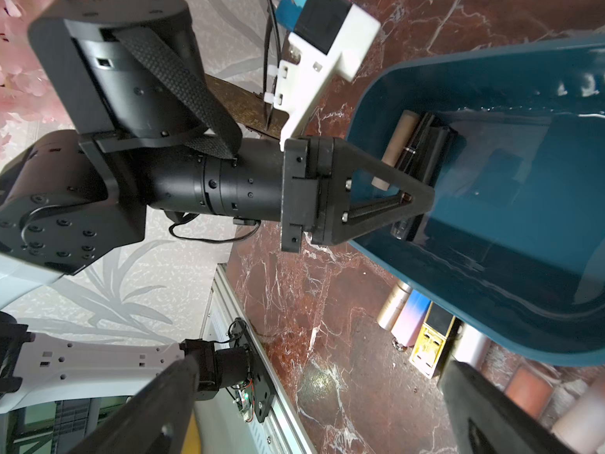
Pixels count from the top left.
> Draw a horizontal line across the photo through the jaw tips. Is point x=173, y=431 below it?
Yes
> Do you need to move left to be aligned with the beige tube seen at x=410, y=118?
No
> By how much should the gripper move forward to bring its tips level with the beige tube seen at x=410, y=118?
~23.5 cm
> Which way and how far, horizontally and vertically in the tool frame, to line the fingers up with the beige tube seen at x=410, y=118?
9.7 cm right, then 5.4 cm up
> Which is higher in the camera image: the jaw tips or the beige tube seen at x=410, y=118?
The beige tube seen at x=410, y=118
